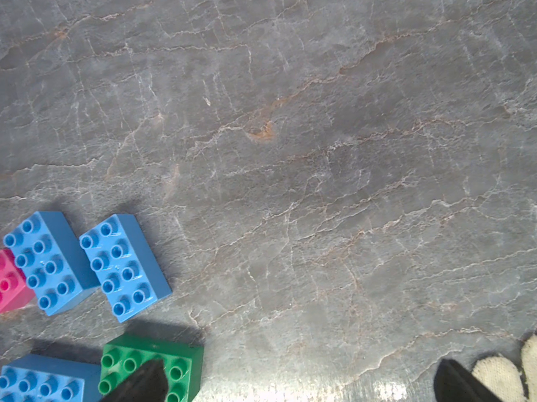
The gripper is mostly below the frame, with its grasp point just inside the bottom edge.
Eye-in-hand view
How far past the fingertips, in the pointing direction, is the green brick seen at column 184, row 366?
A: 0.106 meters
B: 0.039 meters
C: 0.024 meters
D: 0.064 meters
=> D
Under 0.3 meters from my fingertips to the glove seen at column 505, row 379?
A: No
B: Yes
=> B
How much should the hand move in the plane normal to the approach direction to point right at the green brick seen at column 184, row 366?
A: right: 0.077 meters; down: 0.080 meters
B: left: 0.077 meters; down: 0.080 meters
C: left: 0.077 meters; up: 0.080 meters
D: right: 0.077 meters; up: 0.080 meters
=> B
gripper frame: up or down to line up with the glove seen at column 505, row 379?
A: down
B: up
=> A
